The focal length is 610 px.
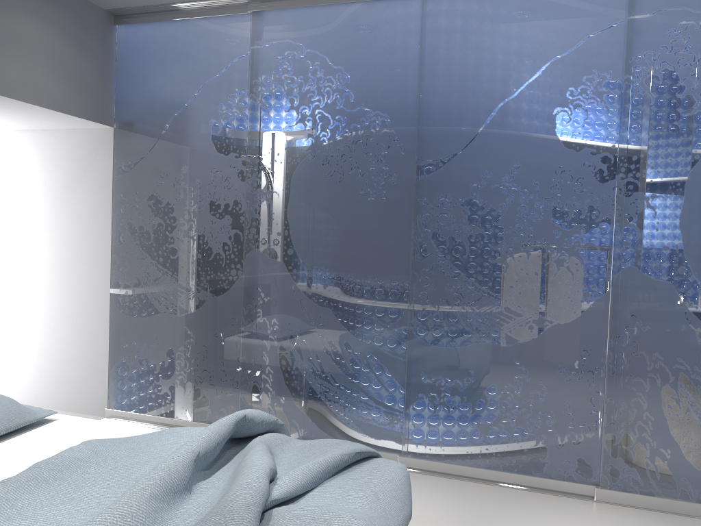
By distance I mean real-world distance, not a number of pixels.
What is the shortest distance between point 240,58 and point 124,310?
1.84 m

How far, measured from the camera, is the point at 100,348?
13.8ft

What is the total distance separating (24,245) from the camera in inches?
174

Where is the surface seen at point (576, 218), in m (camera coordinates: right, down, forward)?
(1.17, -0.23, 3.15)

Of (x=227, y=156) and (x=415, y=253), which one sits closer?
(x=415, y=253)

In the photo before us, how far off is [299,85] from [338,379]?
5.82 feet

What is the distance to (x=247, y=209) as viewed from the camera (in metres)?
3.78

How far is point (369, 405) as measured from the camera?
11.7 feet

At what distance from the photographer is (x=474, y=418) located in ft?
11.0

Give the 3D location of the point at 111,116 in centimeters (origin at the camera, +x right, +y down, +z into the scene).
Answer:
(-162, -99, 411)

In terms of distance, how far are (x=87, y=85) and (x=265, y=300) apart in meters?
1.79

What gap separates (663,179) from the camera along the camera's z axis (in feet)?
9.83

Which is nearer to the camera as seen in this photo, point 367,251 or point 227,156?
point 367,251

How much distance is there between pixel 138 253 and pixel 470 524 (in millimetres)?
2669

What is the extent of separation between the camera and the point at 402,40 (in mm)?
3441

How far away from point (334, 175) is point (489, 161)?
900 millimetres

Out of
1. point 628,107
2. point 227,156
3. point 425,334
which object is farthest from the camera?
point 227,156

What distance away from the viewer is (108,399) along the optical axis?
4.18m

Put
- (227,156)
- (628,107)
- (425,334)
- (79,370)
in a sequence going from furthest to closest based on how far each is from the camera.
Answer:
1. (79,370)
2. (227,156)
3. (425,334)
4. (628,107)

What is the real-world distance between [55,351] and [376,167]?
269cm

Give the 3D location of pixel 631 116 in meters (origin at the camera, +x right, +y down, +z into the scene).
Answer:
(1.40, -0.73, 3.03)

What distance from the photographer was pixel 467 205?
10.9 ft

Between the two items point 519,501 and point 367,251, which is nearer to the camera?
point 519,501
